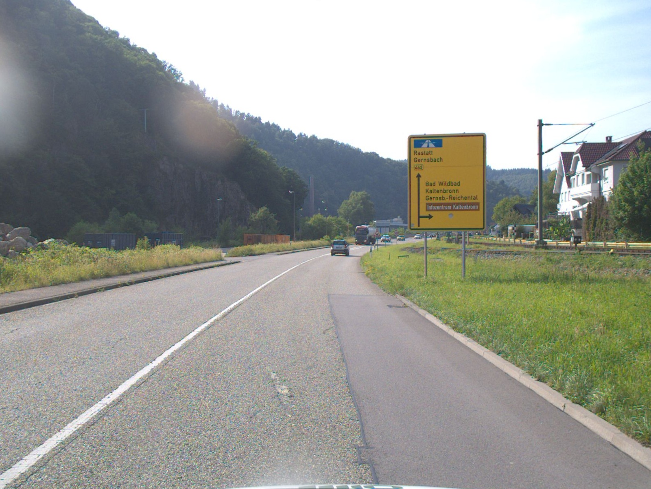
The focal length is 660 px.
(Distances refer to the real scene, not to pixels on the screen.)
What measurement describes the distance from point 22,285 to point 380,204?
11.1 metres

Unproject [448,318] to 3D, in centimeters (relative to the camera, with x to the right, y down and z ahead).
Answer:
(238, 135, 1270)

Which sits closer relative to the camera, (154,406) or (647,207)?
(154,406)

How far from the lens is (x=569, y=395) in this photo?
6486 mm

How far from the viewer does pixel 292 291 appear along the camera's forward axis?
68.9 ft

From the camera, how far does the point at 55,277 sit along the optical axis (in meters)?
19.4

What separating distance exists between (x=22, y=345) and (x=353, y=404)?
5526 mm

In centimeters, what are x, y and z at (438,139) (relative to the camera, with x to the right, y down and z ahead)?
(369, -328, 2152)

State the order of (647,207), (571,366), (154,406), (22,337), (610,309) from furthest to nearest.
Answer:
(647,207) > (610,309) > (22,337) > (571,366) > (154,406)

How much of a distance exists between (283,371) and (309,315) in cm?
631

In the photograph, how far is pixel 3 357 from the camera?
8368 mm

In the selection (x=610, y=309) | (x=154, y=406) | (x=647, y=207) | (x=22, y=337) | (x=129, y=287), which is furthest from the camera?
(x=647, y=207)

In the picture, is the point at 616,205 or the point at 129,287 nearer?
the point at 129,287

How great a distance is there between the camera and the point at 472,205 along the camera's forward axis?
21.4 metres

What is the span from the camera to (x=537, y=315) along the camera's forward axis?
36.9 ft

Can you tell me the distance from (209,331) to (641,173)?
5153 centimetres

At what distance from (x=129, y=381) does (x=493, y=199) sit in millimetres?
16187

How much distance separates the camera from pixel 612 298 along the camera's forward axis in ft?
40.8

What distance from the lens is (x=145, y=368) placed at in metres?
8.02

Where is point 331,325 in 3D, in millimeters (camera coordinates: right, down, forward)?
(110, 1451, 12362)

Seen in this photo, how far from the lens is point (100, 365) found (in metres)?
7.97

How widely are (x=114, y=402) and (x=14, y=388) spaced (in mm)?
1258

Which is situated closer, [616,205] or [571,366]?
[571,366]
